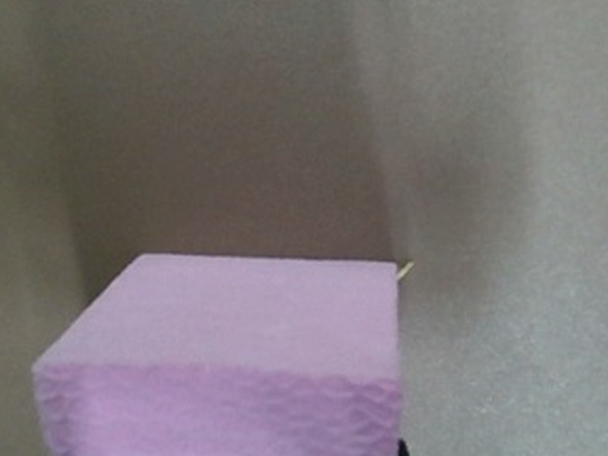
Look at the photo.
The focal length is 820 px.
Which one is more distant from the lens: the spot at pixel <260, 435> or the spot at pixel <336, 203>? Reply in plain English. When the spot at pixel <260, 435> and the spot at pixel <336, 203> are compared by camera distance, the farther is the spot at pixel <336, 203>.
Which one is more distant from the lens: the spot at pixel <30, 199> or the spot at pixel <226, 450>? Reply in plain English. When the spot at pixel <30, 199> and the spot at pixel <226, 450> are compared by camera distance, the farther is the spot at pixel <30, 199>.
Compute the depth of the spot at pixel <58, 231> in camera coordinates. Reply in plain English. In this image, the depth of the spot at pixel <58, 231> is roughly 19.0 centimeters.
